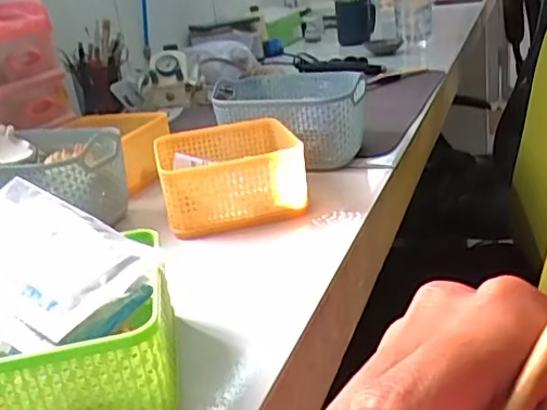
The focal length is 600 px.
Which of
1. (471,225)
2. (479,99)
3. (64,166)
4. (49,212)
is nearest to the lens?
(49,212)

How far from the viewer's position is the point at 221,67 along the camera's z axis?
46.05 inches

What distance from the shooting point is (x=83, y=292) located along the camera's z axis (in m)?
0.328

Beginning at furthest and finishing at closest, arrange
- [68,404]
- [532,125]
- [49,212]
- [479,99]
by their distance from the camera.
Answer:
[479,99], [532,125], [49,212], [68,404]

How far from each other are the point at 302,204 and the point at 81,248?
0.248 metres

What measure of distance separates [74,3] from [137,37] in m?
0.134

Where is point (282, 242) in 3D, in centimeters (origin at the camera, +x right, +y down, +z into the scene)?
(0.8, 3.4, 54.1)

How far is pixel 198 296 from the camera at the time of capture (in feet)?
1.854

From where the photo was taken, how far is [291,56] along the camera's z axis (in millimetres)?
1284

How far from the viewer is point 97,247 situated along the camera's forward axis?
360 millimetres

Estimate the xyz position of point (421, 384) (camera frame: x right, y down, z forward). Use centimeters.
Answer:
(3.1, 3.7, 12.6)

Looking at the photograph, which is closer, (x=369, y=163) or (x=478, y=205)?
(x=369, y=163)

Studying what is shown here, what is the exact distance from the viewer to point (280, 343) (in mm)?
584

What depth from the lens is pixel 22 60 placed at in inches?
28.14

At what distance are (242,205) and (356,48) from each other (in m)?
0.912

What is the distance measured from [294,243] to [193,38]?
92.7cm

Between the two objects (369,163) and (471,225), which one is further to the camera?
(471,225)

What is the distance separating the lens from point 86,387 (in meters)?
0.292

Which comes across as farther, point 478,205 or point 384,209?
point 478,205

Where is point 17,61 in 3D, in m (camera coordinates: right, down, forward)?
(-0.300, -0.169, 0.716)

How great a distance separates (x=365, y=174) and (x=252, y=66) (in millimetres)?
545

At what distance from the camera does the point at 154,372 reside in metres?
0.300

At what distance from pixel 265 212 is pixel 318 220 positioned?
0.048 meters
